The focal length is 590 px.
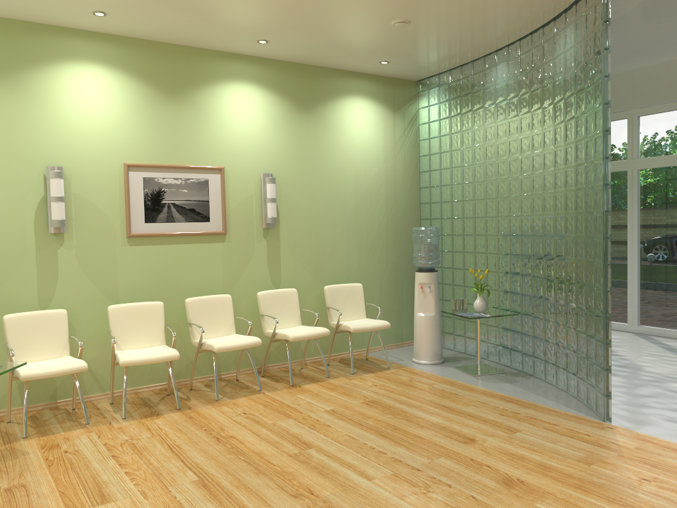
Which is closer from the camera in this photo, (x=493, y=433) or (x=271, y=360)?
(x=493, y=433)

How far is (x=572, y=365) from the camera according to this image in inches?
201

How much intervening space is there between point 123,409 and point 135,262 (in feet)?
4.62

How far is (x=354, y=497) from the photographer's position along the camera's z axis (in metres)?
3.33

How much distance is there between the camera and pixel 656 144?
7619 millimetres

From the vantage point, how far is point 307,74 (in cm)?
654

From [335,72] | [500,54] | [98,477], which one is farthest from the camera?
[335,72]

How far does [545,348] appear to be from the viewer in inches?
221

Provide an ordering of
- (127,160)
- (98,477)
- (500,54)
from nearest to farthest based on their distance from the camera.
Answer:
(98,477) < (127,160) < (500,54)

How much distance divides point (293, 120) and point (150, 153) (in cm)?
164

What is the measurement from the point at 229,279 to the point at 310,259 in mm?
995

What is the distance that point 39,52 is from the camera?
5058 mm

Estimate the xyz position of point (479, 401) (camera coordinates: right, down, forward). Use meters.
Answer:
(1.22, 1.27, 5.05)

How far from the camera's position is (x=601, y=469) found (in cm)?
361

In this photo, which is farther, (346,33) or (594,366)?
(346,33)

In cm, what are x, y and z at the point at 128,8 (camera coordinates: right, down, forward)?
(-171, -200, 477)

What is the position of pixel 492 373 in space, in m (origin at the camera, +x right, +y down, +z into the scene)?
(1.56, 1.21, 5.95)

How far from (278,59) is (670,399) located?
16.4 feet

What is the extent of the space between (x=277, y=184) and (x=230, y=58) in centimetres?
138

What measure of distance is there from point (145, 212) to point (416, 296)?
298 cm

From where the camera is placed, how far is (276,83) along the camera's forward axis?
6.33 metres

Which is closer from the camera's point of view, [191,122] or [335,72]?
[191,122]

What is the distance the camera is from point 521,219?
5.92 meters
